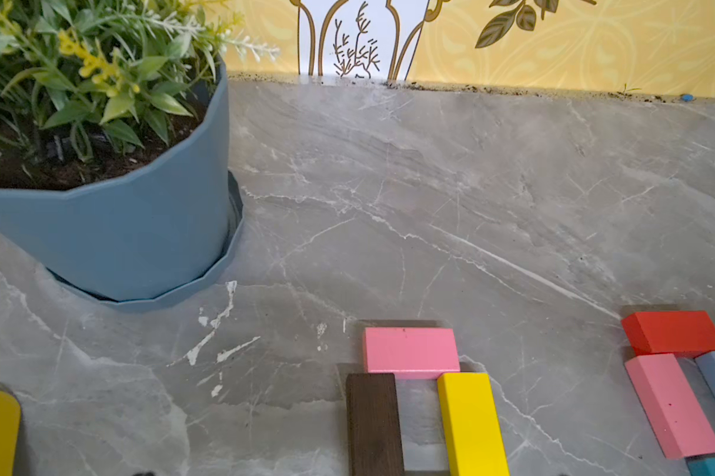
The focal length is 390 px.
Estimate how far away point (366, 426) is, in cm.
22.7
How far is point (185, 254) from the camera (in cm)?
22.7
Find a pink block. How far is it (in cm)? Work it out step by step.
Location: (687, 438)
Edges: (648, 418), (694, 395)
Span in pixels = sqrt((694 - 648)**2 + (418 - 395)**2) = 51 px
Real span ~ 3.4 cm
Distance = focal length * real span / span in pixels = 390 * 3.4 / 51 = 26.0 cm
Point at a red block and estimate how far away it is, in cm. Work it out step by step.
Location: (659, 332)
Edges: (674, 311), (674, 354)
Span in pixels = 354 - 311 = 43 px
Real span ~ 3.1 cm
Distance = focal length * real span / span in pixels = 390 * 3.1 / 43 = 28.1 cm
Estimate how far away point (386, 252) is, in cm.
30.7
